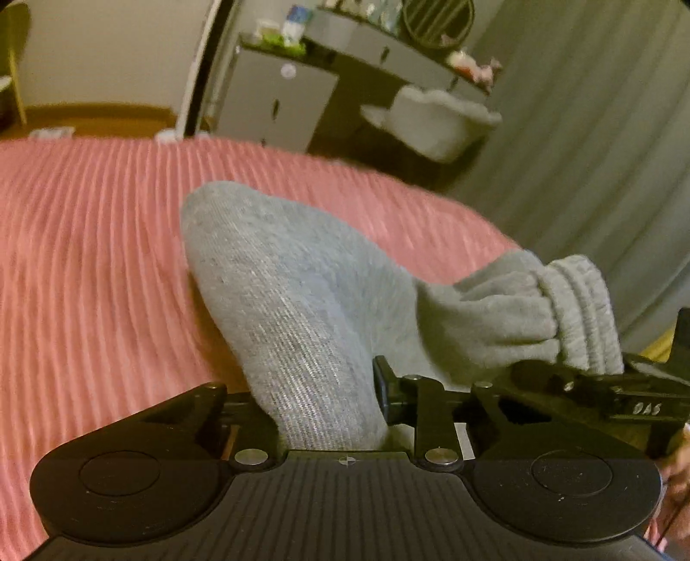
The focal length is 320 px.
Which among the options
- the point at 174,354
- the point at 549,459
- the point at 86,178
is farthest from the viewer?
the point at 86,178

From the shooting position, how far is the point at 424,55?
1077 millimetres

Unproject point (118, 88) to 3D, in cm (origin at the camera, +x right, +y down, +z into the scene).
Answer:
(-111.3, -95.4, 103.2)

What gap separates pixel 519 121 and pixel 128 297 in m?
1.568

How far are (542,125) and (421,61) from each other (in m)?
0.591

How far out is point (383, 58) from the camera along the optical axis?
41.29 inches

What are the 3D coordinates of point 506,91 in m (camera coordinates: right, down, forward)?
(0.761, -0.953, 1.234)

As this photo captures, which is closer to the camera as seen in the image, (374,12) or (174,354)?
(174,354)

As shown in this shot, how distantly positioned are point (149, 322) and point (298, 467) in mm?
169

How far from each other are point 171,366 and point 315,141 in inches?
59.25

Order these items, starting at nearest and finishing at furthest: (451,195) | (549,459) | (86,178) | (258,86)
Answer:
1. (549,459)
2. (86,178)
3. (258,86)
4. (451,195)

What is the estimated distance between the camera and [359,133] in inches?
56.20

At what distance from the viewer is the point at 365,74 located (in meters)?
1.125

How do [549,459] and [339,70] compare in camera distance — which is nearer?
[549,459]

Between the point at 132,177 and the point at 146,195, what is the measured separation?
0.120 ft

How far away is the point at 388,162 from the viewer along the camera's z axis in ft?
5.395

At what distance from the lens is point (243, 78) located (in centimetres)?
95.1

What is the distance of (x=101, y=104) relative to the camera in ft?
3.416

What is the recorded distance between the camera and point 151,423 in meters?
0.063

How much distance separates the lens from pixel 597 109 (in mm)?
858

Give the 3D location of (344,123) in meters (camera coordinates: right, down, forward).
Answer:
(-0.028, -0.748, 1.350)

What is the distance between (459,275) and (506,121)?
4.276 feet

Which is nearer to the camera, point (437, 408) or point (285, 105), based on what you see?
point (437, 408)
